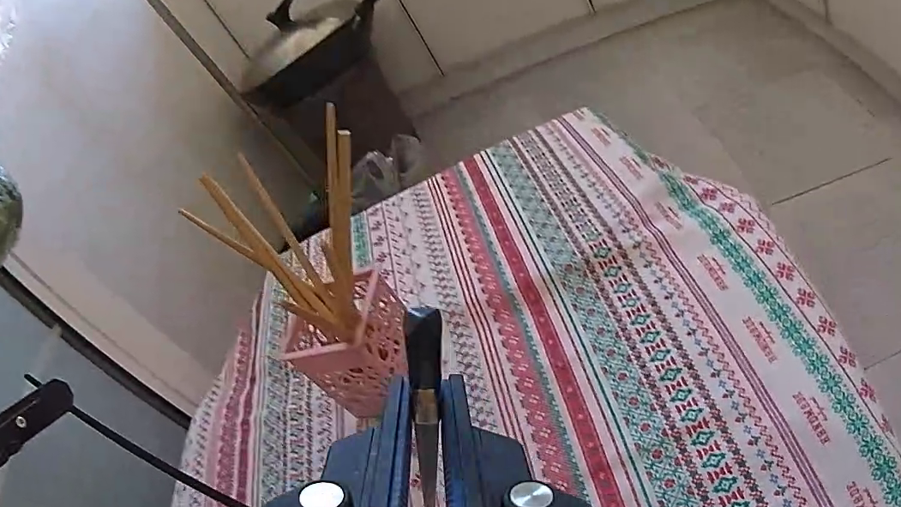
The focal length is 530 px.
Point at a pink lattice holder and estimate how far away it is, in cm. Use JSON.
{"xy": [357, 370], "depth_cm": 38.3}
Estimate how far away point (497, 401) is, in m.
0.39
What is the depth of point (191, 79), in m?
0.99
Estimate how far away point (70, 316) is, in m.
0.48
